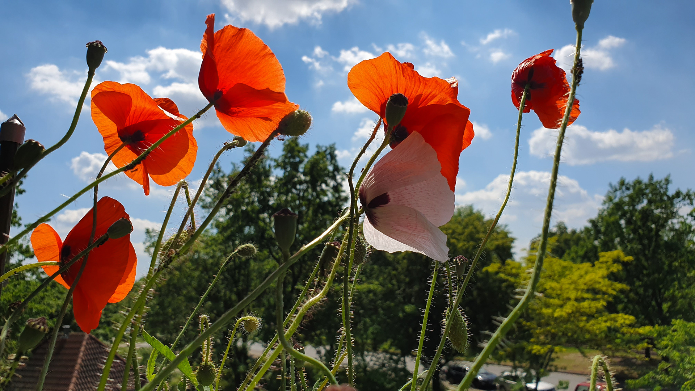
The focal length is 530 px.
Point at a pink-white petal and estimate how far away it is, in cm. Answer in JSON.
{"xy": [404, 232], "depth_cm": 21.7}
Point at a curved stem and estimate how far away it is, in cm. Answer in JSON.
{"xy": [480, 250], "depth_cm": 24.7}
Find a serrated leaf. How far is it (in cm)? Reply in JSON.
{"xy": [171, 356], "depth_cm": 24.8}
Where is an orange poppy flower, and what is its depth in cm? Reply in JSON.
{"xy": [421, 107], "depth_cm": 26.2}
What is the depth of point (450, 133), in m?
0.247
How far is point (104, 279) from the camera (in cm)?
25.1
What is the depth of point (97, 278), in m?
0.253
